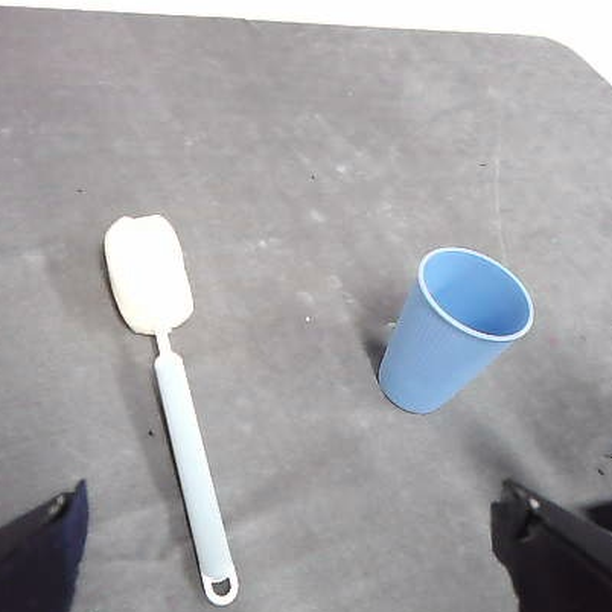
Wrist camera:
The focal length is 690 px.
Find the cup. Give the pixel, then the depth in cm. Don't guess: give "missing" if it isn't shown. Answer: 452,329, 43 cm
